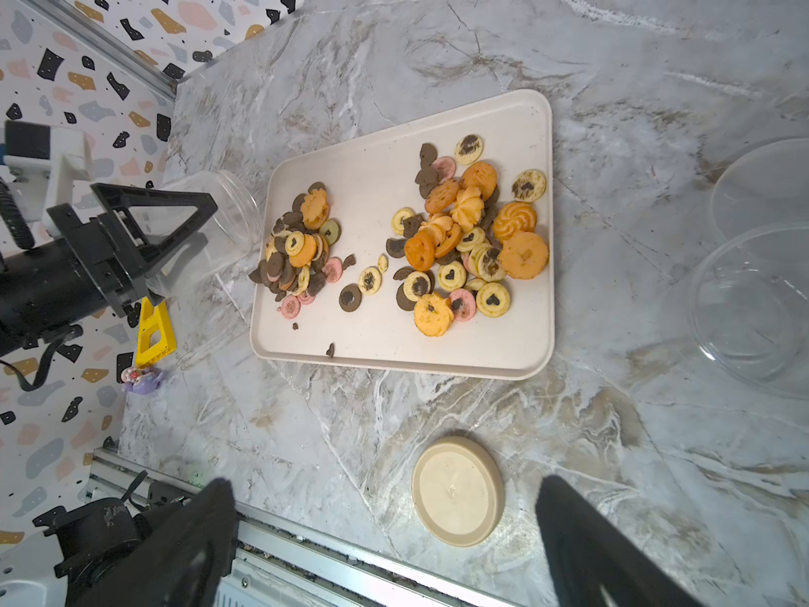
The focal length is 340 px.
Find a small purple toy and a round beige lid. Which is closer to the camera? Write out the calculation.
Small purple toy: at (142, 380), depth ≈ 56.1 cm
Round beige lid: at (456, 481), depth ≈ 30.1 cm
Depths: 30.1 < 56.1
Closer: round beige lid
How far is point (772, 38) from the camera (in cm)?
26.2
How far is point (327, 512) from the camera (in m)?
0.381
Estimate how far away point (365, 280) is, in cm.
40.1
